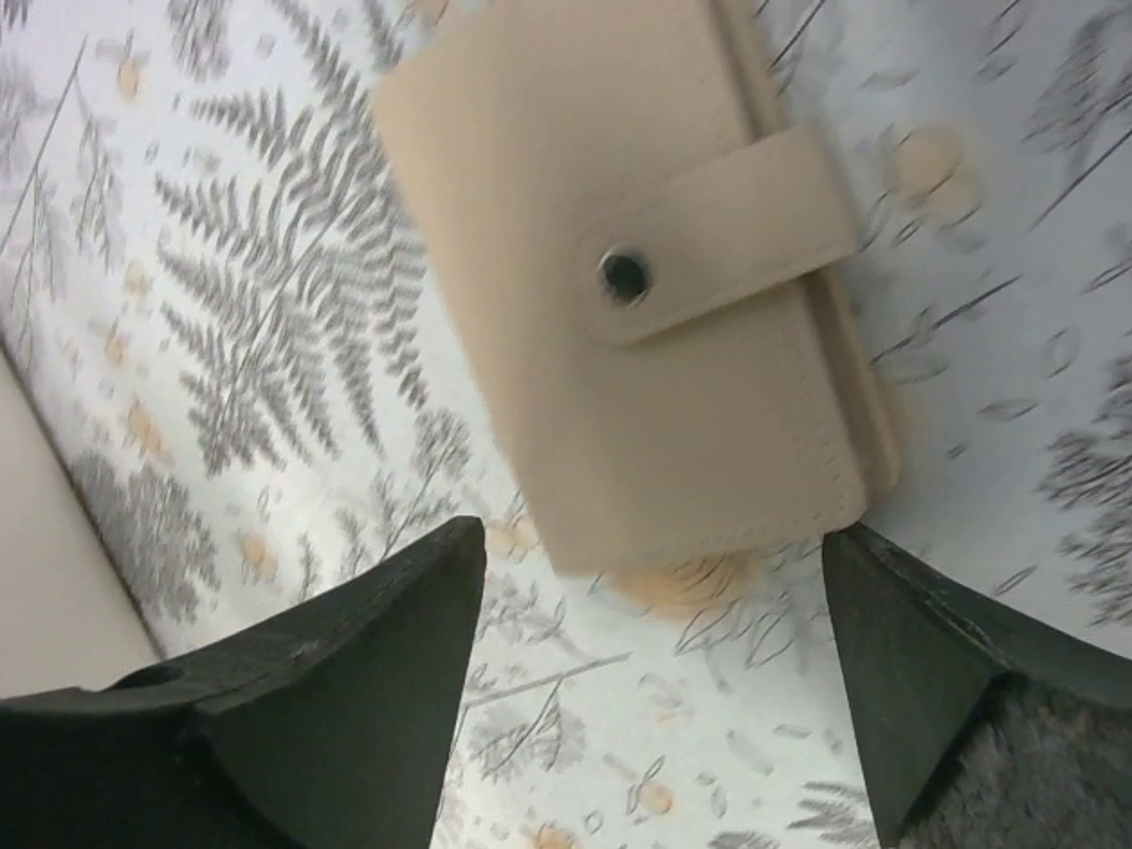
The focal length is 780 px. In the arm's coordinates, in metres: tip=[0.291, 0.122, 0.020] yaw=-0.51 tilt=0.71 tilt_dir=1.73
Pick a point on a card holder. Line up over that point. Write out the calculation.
Card holder: at (626, 202)
Going straight down, the gripper lands at: (671, 522)
Gap right in the picture ≈ -0.005 m
Gap up in the picture ≈ 0.062 m
Picture right, in the arm's axes = (cos(yaw), sin(yaw)) = (cos(-0.51), sin(-0.51)) = (0.873, -0.488)
Picture up, in the arm's axes = (-sin(yaw), cos(yaw)) = (0.488, 0.873)
Move = gap right · picture right + gap up · picture up = -0.005 · (0.873, -0.488) + 0.062 · (0.488, 0.873) = (0.026, 0.057) m
Target = tip + move = (0.291, 0.122) + (0.026, 0.057) = (0.317, 0.179) m
Length of the move = √(0.026² + 0.057²) = 0.063 m
Already lined up (within 0.02 m)? 0.063 ≥ 0.02, so no
